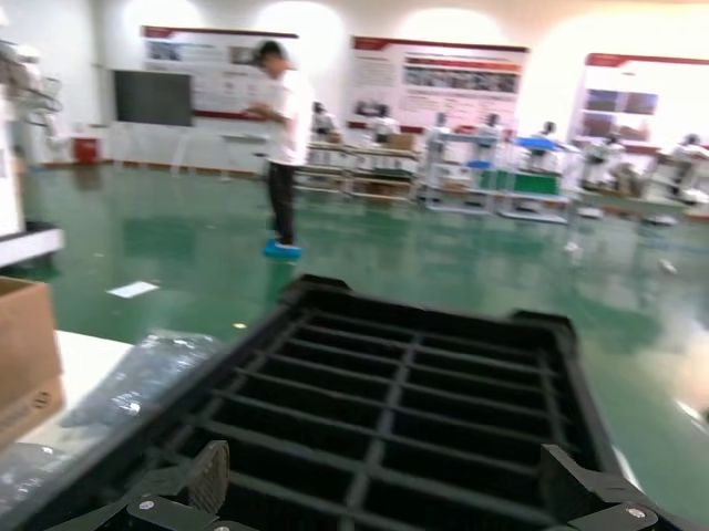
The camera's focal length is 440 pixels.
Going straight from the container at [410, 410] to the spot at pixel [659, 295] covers 13.6 ft.
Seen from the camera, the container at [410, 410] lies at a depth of 1.2 ft.
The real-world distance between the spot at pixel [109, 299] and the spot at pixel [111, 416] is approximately 8.0 ft.
